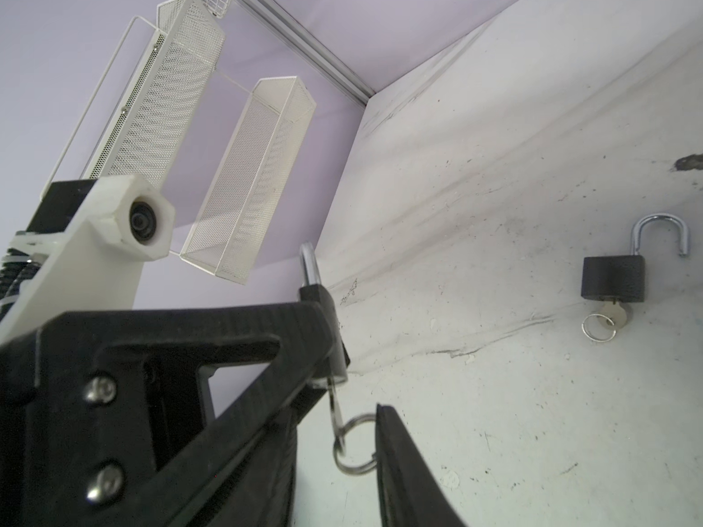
Estimate how far the small black padlock at pixel (612, 276) sits to the left or right of the gripper tips.

Right 0.194 metres

How far must the jaws travel forward to reach the level of the small black padlock at pixel (612, 276)?

0.114 metres

